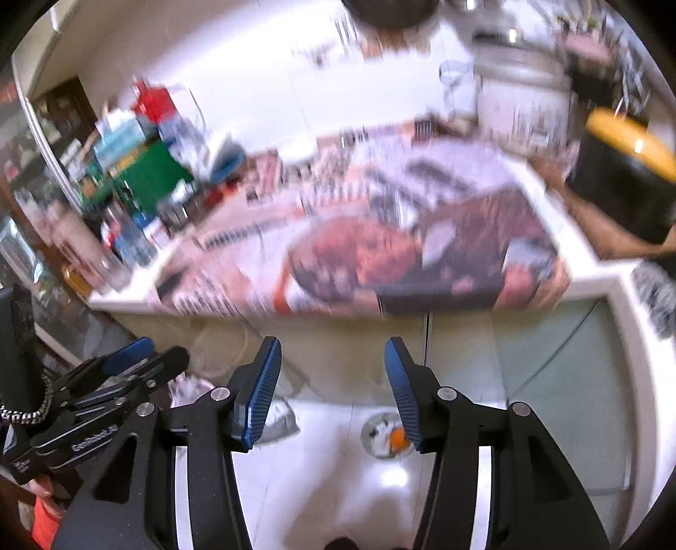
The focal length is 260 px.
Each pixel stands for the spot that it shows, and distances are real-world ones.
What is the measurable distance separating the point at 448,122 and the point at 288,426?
1148 mm

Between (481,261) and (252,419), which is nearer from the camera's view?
(252,419)

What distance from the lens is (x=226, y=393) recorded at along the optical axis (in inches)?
2.93

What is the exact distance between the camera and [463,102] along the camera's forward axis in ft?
1.718

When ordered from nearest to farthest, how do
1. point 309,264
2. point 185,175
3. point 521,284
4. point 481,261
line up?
point 521,284
point 481,261
point 309,264
point 185,175

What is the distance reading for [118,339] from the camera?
825 mm

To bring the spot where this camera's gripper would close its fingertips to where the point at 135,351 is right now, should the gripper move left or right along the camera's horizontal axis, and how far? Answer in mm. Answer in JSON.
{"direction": "left", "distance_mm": 171}

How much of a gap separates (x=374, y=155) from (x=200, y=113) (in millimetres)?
593

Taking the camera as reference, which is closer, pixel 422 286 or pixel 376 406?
pixel 422 286

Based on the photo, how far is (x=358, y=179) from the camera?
502mm

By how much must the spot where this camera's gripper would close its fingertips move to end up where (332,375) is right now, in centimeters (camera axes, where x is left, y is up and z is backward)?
(-0.4, -21.3, -51.7)

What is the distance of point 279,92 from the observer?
592 mm

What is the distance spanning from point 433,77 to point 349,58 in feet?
0.740

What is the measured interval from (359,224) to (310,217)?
3.96 inches

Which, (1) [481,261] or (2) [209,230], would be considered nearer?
(1) [481,261]

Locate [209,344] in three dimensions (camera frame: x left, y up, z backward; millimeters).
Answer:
(322, -171, -624)

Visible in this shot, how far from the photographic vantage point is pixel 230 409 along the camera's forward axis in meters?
0.070

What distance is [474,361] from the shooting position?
46.4 centimetres

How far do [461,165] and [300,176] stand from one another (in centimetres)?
37.3

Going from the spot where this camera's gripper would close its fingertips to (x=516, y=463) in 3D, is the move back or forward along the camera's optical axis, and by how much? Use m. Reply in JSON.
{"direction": "back", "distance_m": 0.089}

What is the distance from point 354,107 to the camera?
1.992 feet

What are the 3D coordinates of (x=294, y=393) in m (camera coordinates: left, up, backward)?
(0.137, -0.426, -0.904)

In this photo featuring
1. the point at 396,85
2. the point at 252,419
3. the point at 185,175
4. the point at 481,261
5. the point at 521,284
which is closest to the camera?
the point at 252,419

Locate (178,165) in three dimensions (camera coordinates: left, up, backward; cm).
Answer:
(46.8, 35.1, -64.4)

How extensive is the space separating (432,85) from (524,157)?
0.314 metres

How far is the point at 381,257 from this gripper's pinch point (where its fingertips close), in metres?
0.232

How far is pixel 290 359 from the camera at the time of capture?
60.2 centimetres
